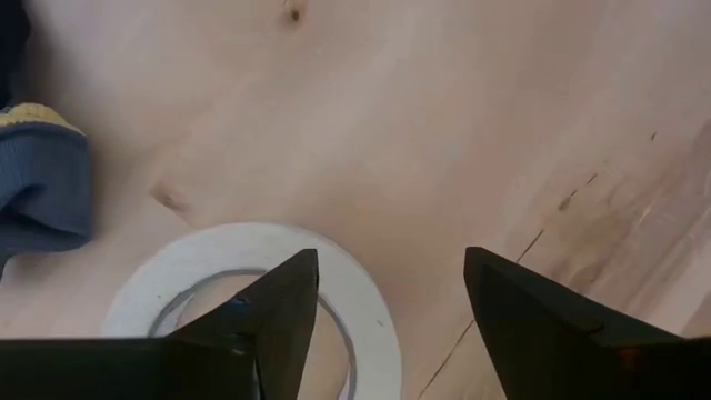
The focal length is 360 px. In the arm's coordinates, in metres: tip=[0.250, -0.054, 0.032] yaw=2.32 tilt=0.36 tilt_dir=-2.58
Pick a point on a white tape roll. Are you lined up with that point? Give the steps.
White tape roll: at (248, 246)
Going straight down, the gripper lands at: (375, 249)
Offset right in the picture ≈ -0.052 m
Offset up in the picture ≈ 0.002 m
Picture right, in the arm's axes = (cos(yaw), sin(yaw)) = (cos(2.32), sin(2.32)) = (-0.681, 0.732)
Picture up, in the arm's axes = (-sin(yaw), cos(yaw)) = (-0.732, -0.681)
Move = offset right · picture right + offset up · picture up = -0.052 · (-0.681, 0.732) + 0.002 · (-0.732, -0.681) = (0.034, -0.039) m
Goal = tip + move = (0.250, -0.054) + (0.034, -0.039) = (0.284, -0.093) m
Distance to move = √(0.034² + (-0.039)²) = 0.052 m
Lined up (within 0.02 m)? 0.052 ≥ 0.02, so no
